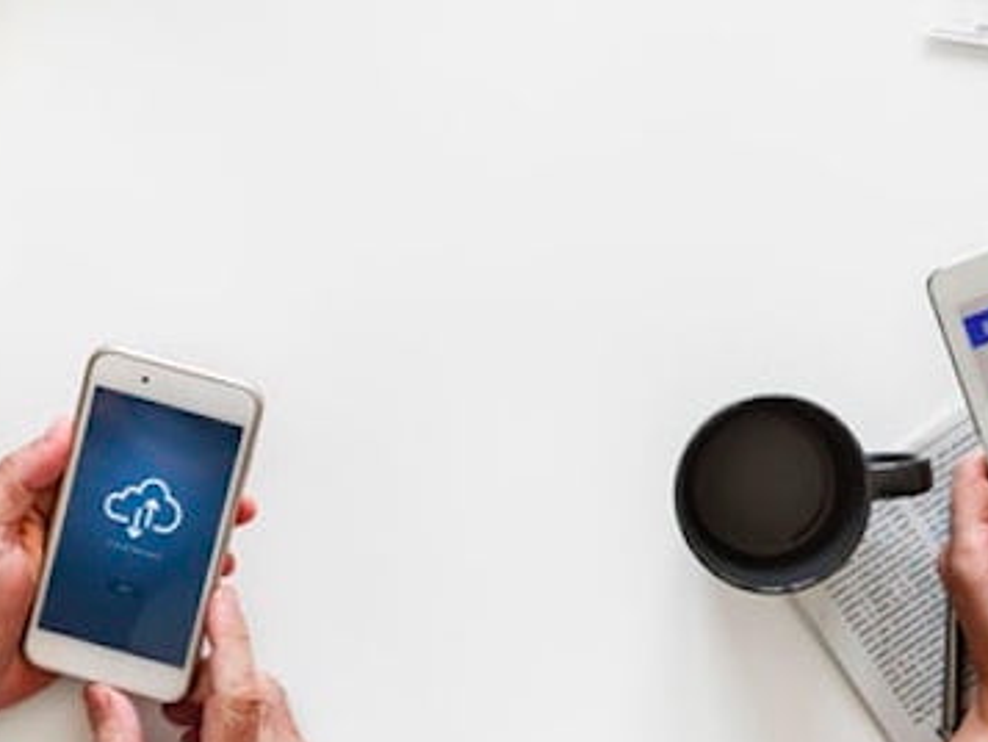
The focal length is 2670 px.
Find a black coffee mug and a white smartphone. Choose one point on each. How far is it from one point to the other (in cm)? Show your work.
Black coffee mug: pixel (781, 494), depth ~ 122.4 cm
White smartphone: pixel (142, 521), depth ~ 122.1 cm
Gap in the image plane ~ 29.3 cm
Depth gap = 122.4 - 122.1 = 0.3 cm
Distance = sqrt(gap in the image plane**2 + depth gap**2) = sqrt(29.3**2 + 0.3**2) = 29.3 cm
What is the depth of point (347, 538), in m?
1.256
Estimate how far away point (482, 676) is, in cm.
125.9
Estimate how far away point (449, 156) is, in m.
1.256
